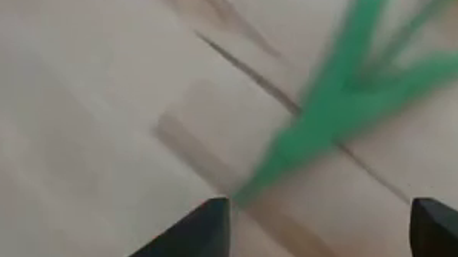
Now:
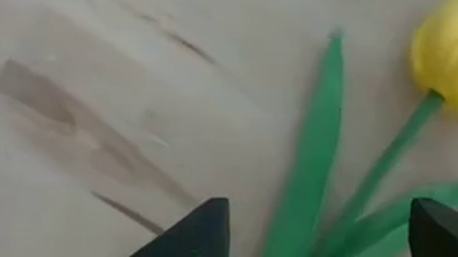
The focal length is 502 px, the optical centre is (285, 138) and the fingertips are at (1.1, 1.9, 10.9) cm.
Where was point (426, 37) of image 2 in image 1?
out of view
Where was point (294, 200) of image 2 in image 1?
[343, 47]
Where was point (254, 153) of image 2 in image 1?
[318, 14]
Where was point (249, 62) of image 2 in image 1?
out of view
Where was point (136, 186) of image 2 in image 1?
[226, 32]
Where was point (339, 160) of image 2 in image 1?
[381, 23]
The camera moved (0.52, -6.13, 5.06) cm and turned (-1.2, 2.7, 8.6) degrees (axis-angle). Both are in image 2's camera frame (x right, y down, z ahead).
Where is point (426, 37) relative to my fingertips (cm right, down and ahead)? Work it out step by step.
Match in image 1: out of view, so can't triangulate
Depth by eye ~ 14.2 cm
Right of the camera = (x - centre x) * depth / focal length = (426 - 285) * 14.2 / 502 = 4.0 cm
Down from the camera = (y - centre y) * depth / focal length = (37 - 138) * 14.2 / 502 = -2.9 cm
Offset = (right, down, depth) - fingertips = (4.0, -2.9, 14.2) - (1.1, 1.9, 10.9) = (2.9, -4.8, 3.3) cm
If I closed now, would that point be between the fingertips? no
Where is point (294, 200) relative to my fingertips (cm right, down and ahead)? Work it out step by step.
Match in image 1: (343, 47)
Lens distortion: small
With the camera's turn undone = (343, 47) rotated by (1.2, -2.7, -8.6) degrees = (304, 31)
Shift in y = 31 - 200 = -169 px
Pixels from centre = 31 - 138 = -107 px
Depth = (focal length * move down - pixels from centre * move ahead) / shift = (502 * (-6.13) - (-107) * 5.06) / (-169) = (-3077.26 - (-541.42)) / (-169) = -2535.84 / (-169) = 15.0 cm
Right of the camera = (x - centre x) * depth / focal length = (294 - 285) * 15.0 / 502 = 0.3 cm
Down from the camera = (y - centre y) * depth / focal length = (200 - 138) * 15.0 / 502 = 1.9 cm
Offset = (right, down, depth) - fingertips = (0.3, 1.9, 15.0) - (1.1, 1.9, 10.9) = (-0.8, 0.0, 4.1) cm
If I closed now, would that point be between the fingertips? no
